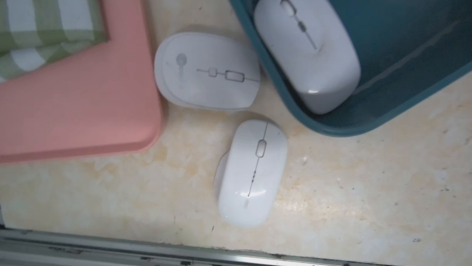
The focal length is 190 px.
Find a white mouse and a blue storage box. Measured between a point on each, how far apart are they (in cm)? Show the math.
White mouse: pixel (206, 67), depth ~ 16.5 cm
Blue storage box: pixel (427, 28), depth ~ 17.5 cm
Difference across the image ~ 20.0 cm
Depth difference = 17.5 - 16.5 = 1.0 cm
Straight-line distance = sqrt(difference across the image**2 + depth difference**2) = sqrt(20.0**2 + 1.0**2) = 20.0 cm
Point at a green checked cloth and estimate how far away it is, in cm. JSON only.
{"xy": [28, 21], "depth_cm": 16.5}
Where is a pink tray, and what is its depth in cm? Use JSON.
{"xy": [84, 107], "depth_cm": 20.0}
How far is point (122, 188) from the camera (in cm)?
22.2
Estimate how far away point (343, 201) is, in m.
0.217
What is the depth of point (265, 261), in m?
0.239
